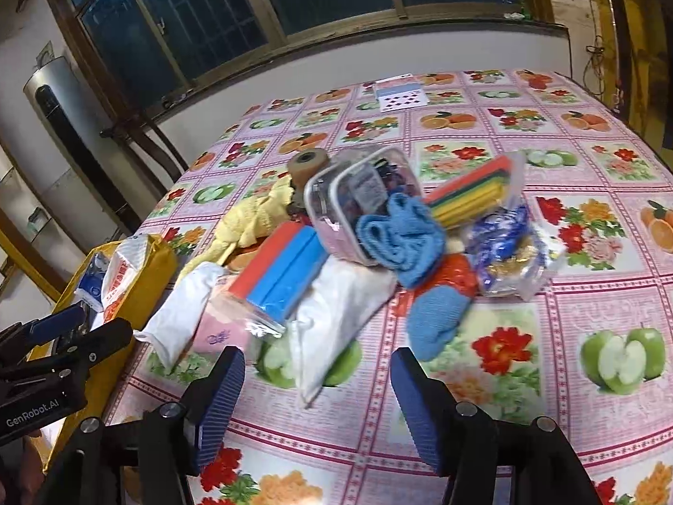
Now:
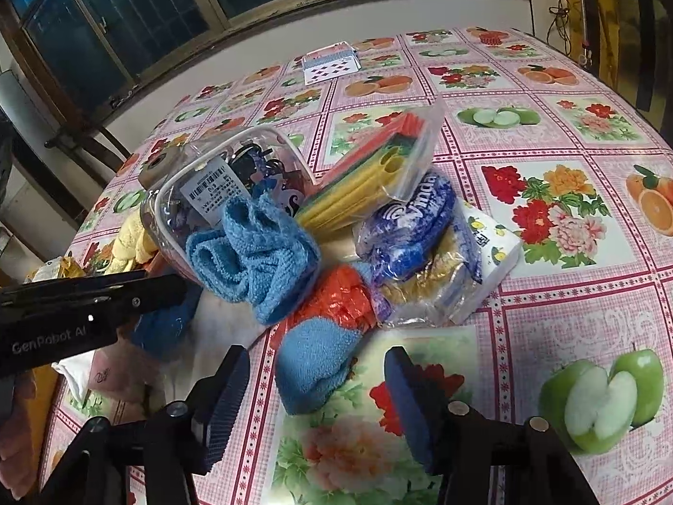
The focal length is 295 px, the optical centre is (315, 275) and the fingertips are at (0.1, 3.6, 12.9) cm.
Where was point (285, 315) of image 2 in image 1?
[419, 282]
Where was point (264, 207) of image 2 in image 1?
[419, 204]
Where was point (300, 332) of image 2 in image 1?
[432, 295]
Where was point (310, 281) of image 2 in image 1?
[437, 260]
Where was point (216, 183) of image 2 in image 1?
[369, 182]
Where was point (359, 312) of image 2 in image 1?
[472, 283]
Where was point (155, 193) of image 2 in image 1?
[321, 181]
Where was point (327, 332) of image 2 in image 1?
[451, 296]
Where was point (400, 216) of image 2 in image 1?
[500, 221]
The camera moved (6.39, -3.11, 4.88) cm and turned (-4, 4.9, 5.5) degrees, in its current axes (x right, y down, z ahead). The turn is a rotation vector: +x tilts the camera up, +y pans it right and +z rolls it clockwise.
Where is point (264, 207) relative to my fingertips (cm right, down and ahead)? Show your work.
Same point in image 1: (419, 204)
Lens distortion: too large to triangulate
Depth by eye ≈ 11.7 cm
Right of the camera = (x − centre x) × depth / focal length = (264 − 315) × 11.7 / 295 = -2.0 cm
Down from the camera = (y − centre y) × depth / focal length = (207 − 275) × 11.7 / 295 = -2.7 cm
From the fingertips = (right, down, depth) − fingertips = (-2.0, -2.7, 11.7) − (0.1, 3.6, 12.9) = (-2.1, -6.3, -1.2) cm
Would the fingertips close on that exact spot? no
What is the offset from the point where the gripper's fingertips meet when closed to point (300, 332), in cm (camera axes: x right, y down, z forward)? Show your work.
Same point in image 1: (432, 295)
Lens distortion: too large to triangulate
Depth by eye ≈ 12.7 cm
Right of the camera = (x − centre x) × depth / focal length = (300 − 315) × 12.7 / 295 = -0.6 cm
Down from the camera = (y − centre y) × depth / focal length = (332 − 275) × 12.7 / 295 = 2.5 cm
From the fingertips = (right, down, depth) − fingertips = (-0.6, 2.5, 12.7) − (0.1, 3.6, 12.9) = (-0.7, -1.1, -0.2) cm
Would the fingertips close on that exact spot? maybe
